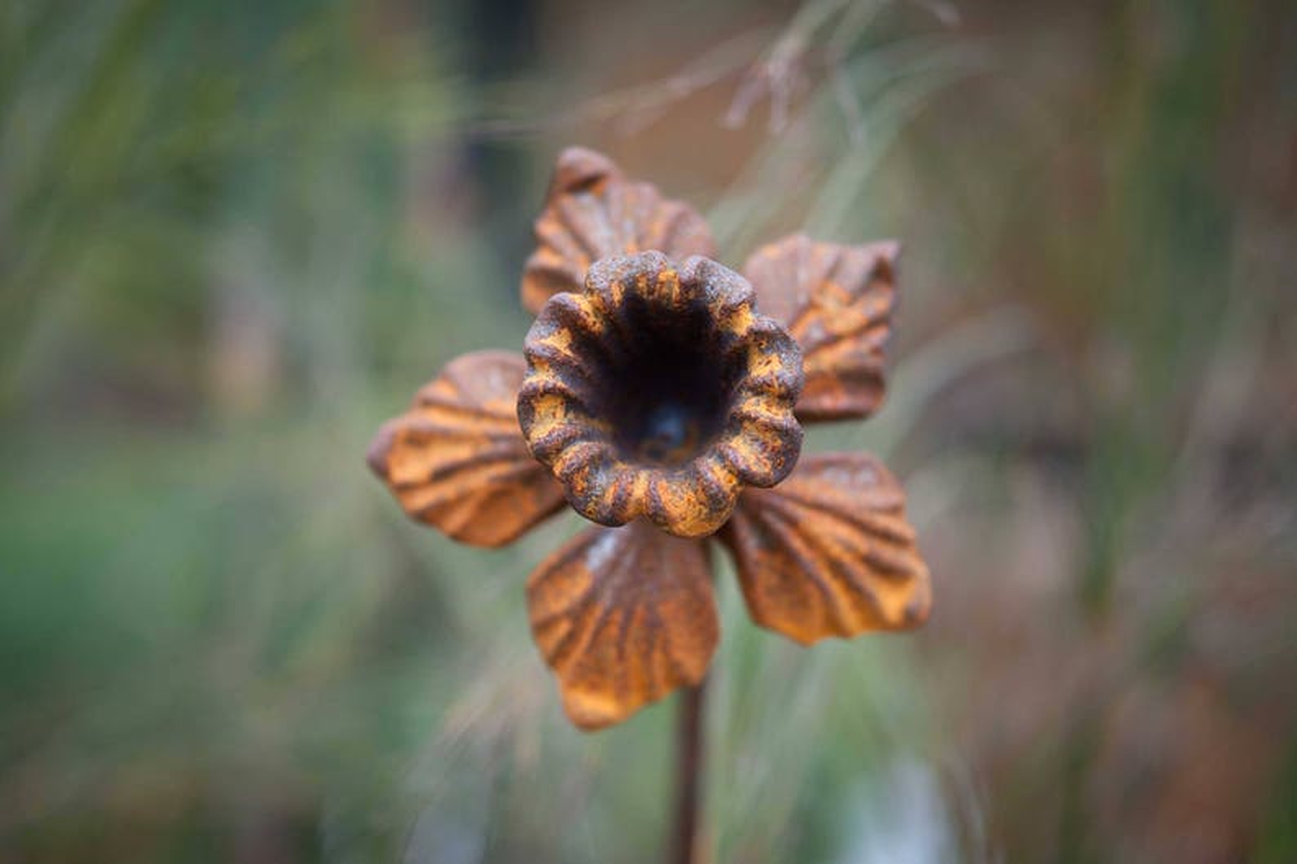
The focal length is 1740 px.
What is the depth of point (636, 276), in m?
0.297
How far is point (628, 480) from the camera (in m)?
0.292
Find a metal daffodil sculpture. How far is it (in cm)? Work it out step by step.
Location: (668, 443)
Edges: (536, 222), (796, 639)
Size in the image = sqrt((796 - 536)^2 + (639 - 222)^2) = 491 px
Real size: about 9.3 cm
Depth = focal length * real size / size in the image = 1740 * 9.3 / 491 = 33.0 cm
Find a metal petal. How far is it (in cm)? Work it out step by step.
Location: (623, 619)
Edges: (572, 721), (667, 536)
Size in the image = sqrt((667 - 572)^2 + (721 - 536)^2) = 208 px
Real size: about 3.9 cm
Depth = focal length * real size / size in the image = 1740 * 3.9 / 208 = 32.6 cm
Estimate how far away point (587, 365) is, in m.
0.303
